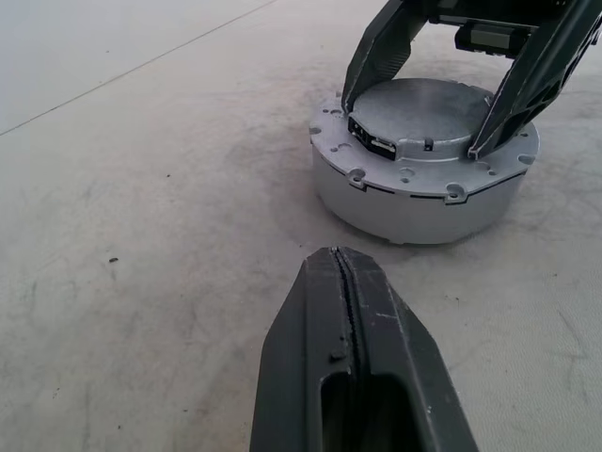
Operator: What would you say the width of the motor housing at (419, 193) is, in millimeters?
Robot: The motor housing at (419, 193): about 82 millimeters.
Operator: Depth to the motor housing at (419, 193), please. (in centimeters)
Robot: 12.3 centimeters.
